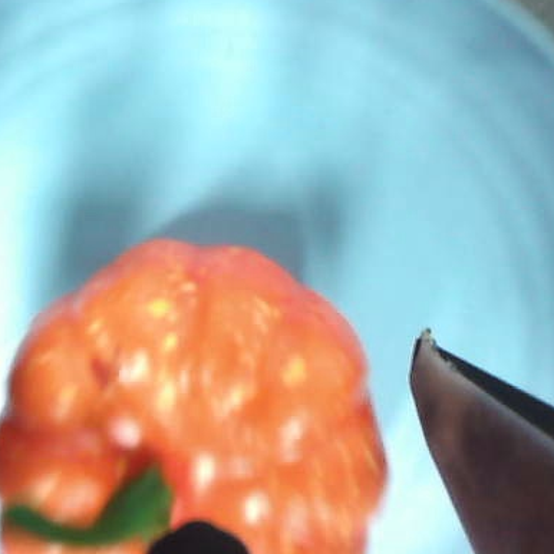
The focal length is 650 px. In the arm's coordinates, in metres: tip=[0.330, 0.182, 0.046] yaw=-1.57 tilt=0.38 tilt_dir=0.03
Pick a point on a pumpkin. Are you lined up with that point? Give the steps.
Pumpkin: at (200, 419)
Going straight down, the gripper lands at: (187, 355)
Error right in the picture ~ 0.003 m
Error up in the picture ~ -0.007 m
Picture right, in the arm's axes = (cos(yaw), sin(yaw)) = (cos(-1.57), sin(-1.57)) = (0.001, -1.000)
Picture up, in the arm's axes = (-sin(yaw), cos(yaw)) = (1.000, 0.001)
Move = error right * picture right + error up * picture up = 0.003 * (0.001, -1.000) + (-0.007) * (1.000, 0.001) = (-0.007, -0.003) m
Target = tip + move = (0.330, 0.182) + (-0.007, -0.003) = (0.323, 0.179) m
Length of the move = sqrt((-0.007)**2 + (-0.003)**2) = 0.008 m
Lined up (within 0.02 m)? 0.008 < 0.02, so yes
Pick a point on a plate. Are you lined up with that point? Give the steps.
Plate: at (177, 75)
Going straight down, the gripper lands at: (187, 355)
Error right in the picture ~ -0.003 m
Error up in the picture ~ 0.064 m
Picture right, in the arm's axes = (cos(yaw), sin(yaw)) = (cos(-1.57), sin(-1.57)) = (0.001, -1.000)
Picture up, in the arm's axes = (-sin(yaw), cos(yaw)) = (1.000, 0.001)
Move = error right * picture right + error up * picture up = -0.003 * (0.001, -1.000) + 0.064 * (1.000, 0.001) = (0.064, 0.003) m
Target = tip + move = (0.330, 0.182) + (0.064, 0.003) = (0.394, 0.185) m
Length of the move = sqrt(0.064**2 + 0.003**2) = 0.064 m
Lined up (within 0.02 m)? 0.064 >= 0.02, so no
